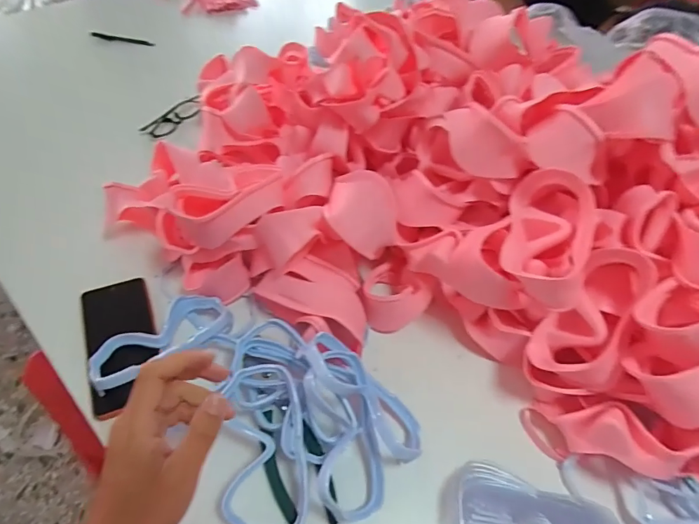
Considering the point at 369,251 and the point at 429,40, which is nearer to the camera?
the point at 369,251

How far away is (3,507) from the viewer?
996mm

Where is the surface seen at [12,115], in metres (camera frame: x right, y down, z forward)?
(-0.716, -0.311, 0.849)

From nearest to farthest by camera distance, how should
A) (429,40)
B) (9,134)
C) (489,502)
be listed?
(489,502) < (429,40) < (9,134)

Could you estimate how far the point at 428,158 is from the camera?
1.751 feet

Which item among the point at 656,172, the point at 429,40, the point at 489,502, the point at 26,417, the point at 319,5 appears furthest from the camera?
the point at 319,5

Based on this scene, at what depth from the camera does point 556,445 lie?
0.464 meters

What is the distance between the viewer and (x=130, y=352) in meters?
0.472

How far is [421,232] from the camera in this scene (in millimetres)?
568

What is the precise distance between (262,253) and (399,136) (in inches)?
10.20

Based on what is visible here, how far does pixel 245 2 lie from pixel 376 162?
29.41 inches

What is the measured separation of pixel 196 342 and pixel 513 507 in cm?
33.7

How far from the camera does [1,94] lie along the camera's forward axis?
0.852 m

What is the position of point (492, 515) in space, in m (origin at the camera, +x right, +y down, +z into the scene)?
(0.126, 0.227, 0.394)

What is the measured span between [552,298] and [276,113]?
1.503ft

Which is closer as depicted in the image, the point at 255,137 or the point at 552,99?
the point at 552,99

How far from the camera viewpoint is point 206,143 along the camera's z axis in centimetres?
61.4

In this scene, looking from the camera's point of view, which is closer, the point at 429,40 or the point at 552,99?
the point at 552,99

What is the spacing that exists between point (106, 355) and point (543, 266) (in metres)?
0.476

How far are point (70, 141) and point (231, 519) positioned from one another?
3.196 ft

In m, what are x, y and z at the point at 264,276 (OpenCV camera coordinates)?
(-0.102, 0.017, 0.500)

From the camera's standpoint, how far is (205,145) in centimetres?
61.3

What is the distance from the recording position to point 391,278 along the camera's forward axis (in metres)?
0.564
